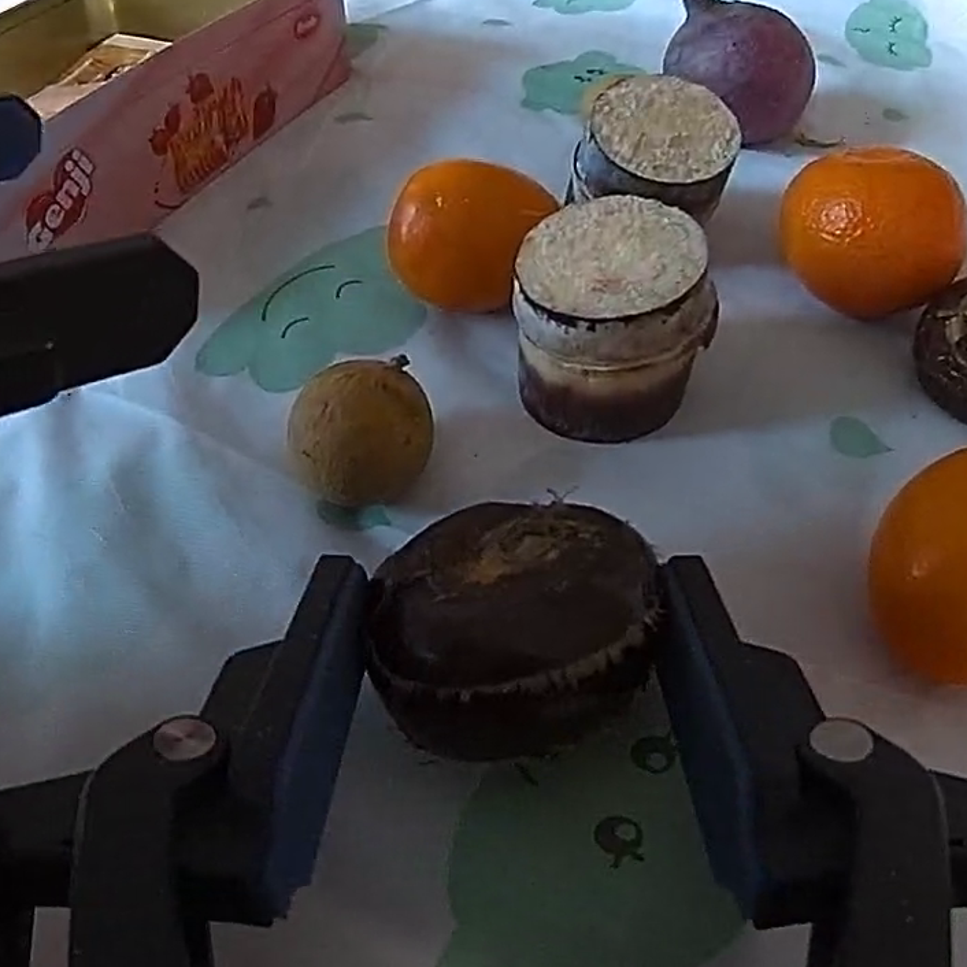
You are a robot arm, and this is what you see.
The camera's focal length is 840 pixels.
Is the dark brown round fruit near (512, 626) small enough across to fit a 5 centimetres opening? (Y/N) Y
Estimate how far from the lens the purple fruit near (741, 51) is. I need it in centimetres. approx. 23.8 centimetres
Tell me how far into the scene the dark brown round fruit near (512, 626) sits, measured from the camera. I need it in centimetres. approx. 10.0 centimetres
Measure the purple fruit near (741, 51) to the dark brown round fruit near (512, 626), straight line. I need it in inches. approx. 7.9 inches
